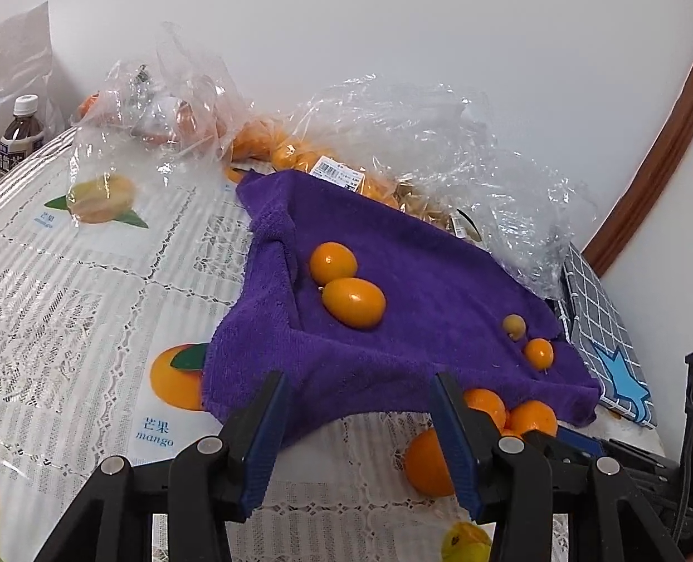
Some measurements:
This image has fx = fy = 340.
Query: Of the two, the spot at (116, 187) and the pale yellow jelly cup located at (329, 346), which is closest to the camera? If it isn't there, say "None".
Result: None
Query: For the purple towel located at (410, 296) and the spot at (480, 170), which is farther from the camera? If it isn't there, say "None".
Result: spot at (480, 170)
